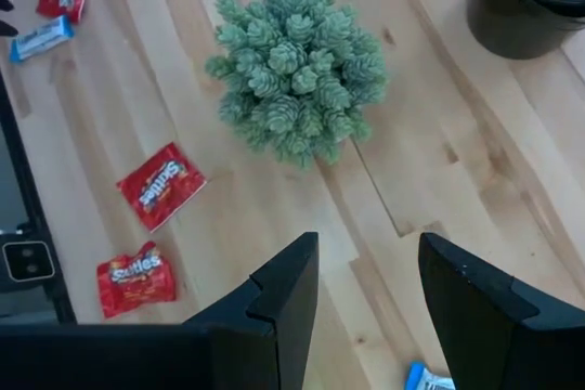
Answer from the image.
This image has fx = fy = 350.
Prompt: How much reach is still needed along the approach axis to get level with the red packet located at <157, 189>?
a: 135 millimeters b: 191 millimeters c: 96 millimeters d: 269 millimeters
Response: d

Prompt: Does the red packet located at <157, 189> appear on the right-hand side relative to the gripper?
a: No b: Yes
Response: a

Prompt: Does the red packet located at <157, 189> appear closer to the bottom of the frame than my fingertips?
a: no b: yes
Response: a

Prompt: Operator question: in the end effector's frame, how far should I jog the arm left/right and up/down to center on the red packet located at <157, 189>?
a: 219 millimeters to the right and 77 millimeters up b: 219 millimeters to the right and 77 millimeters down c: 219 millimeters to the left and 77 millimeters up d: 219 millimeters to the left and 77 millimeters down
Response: d

